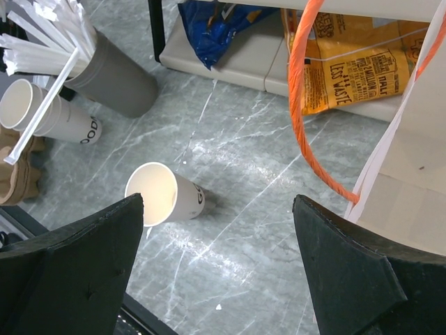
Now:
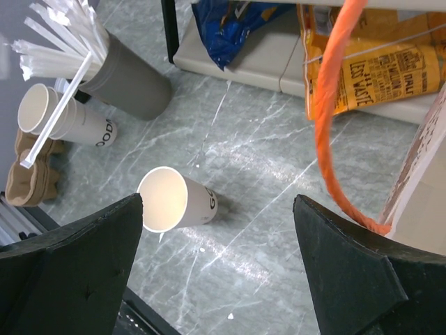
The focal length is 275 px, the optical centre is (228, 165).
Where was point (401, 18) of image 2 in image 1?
[375, 25]
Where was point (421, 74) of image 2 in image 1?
[394, 76]
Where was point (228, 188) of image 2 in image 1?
[215, 184]
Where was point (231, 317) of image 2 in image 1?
[219, 307]
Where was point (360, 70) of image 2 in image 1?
[339, 71]
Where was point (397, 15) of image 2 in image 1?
[372, 21]
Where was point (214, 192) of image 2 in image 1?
[202, 188]
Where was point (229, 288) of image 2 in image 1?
[217, 280]
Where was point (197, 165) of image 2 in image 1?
[184, 162]
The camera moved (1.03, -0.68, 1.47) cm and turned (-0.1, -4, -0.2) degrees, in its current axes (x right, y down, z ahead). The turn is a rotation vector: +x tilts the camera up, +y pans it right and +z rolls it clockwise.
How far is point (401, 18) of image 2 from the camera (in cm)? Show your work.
Match in image 1: (375, 25)
Lens distortion: small
With the camera's turn undone = (375, 25) rotated by (0.1, 4, 0.2) degrees = (401, 19)
Shift in y = 19 − 18 = 1 px, too small to triangulate
Depth ≈ 32.2 cm
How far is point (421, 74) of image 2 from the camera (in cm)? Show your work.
Match in image 1: (394, 76)
Lens distortion: small
With the camera's turn undone = (394, 76) rotated by (0.1, 4, 0.2) degrees = (422, 72)
Shift in y = 72 − 74 = -2 px, too small to triangulate
Depth ≈ 31.0 cm
